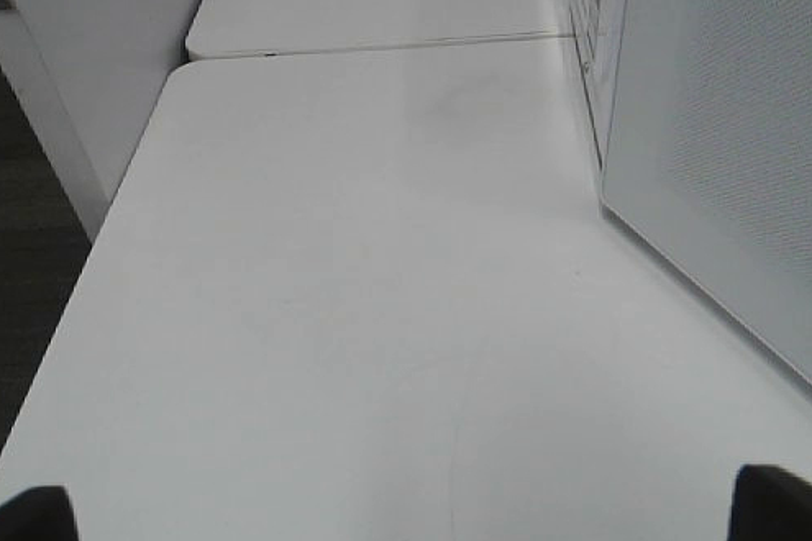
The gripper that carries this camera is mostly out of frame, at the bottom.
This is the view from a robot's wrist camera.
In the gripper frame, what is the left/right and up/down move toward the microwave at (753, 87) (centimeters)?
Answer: You point straight at the microwave after moving 16.8 cm to the right and 3.7 cm up.
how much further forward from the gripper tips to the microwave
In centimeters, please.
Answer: Ignoring sideways offset, the microwave is ahead of the fingertips along the gripper's pointing direction by 28.3 cm.
